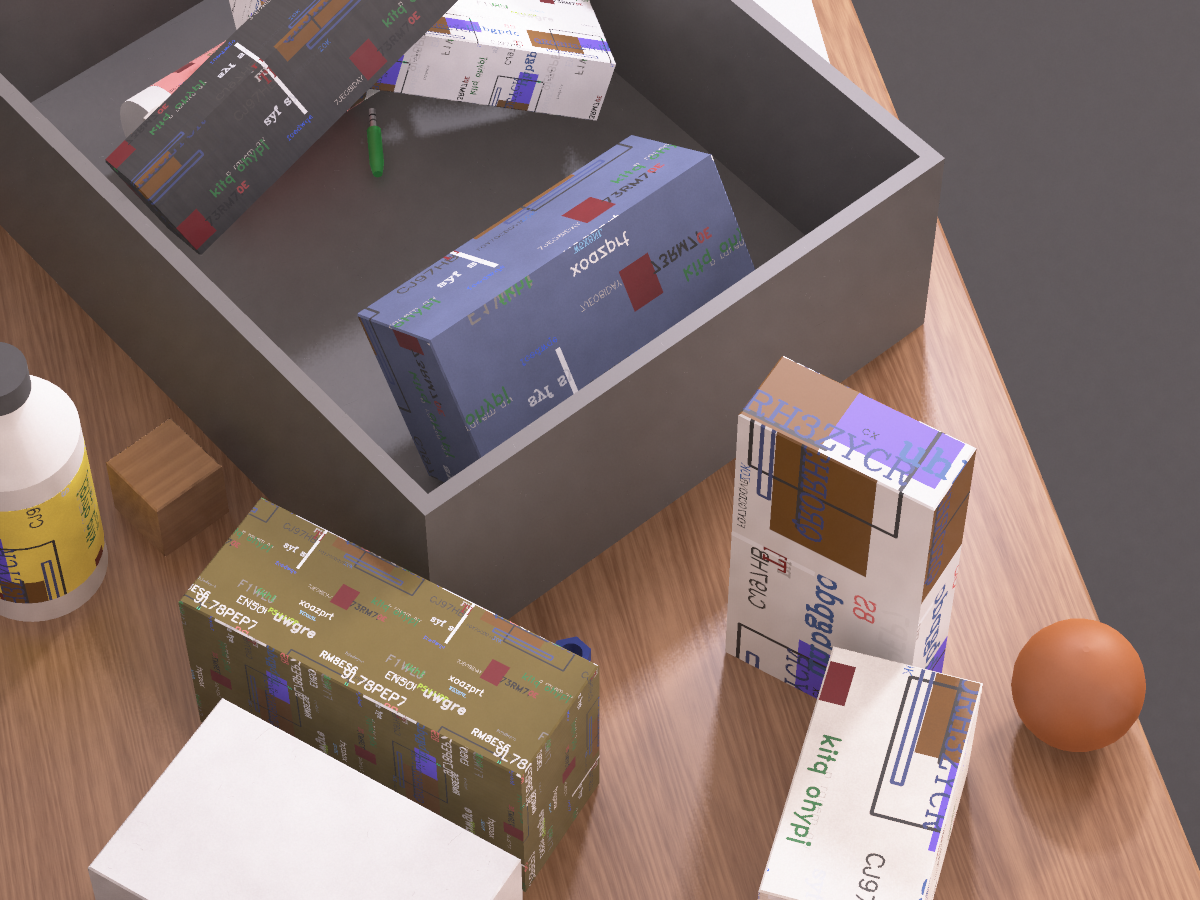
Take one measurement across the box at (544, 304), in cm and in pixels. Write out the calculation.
True size ≈ 17.8 cm
Edges: (396, 401), (723, 187)
Apparent size = √((723 - 396)² + (401 - 187)²) = 391 px
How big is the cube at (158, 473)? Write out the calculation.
True size ≈ 5.0 cm
Edges: (136, 442), (200, 531)
Apparent size = √((200 - 136)² + (531 - 442)²) = 110 px
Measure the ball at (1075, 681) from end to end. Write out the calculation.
True size ≈ 5.7 cm
Edges: (1031, 637), (1126, 732)
Apparent size = √((1126 - 1031)² + (732 - 637)²) = 134 px
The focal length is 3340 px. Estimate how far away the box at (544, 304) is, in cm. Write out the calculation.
Distance from the camera = focal length × true size / apparent size = 3340 × 17.8 / 391 = 152.1 cm
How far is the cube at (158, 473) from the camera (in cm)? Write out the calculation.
Distance from the camera = focal length × true size / apparent size = 3340 × 5.0 / 110 = 151.8 cm
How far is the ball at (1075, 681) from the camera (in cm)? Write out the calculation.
Distance from the camera = focal length × true size / apparent size = 3340 × 5.7 / 134 = 142.1 cm
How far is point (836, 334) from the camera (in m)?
1.539
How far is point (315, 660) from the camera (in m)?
1.371
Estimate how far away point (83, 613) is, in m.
1.500
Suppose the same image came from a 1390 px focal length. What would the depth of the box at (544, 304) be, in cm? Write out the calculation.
Distance from the camera = focal length × true size / apparent size = 1390 × 17.8 / 391 = 63.3 cm
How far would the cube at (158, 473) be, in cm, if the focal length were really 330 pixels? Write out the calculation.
Distance from the camera = focal length × true size / apparent size = 330 × 5.0 / 110 = 15.0 cm
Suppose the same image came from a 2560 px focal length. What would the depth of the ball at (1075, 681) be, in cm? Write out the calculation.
Distance from the camera = focal length × true size / apparent size = 2560 × 5.7 / 134 = 108.9 cm
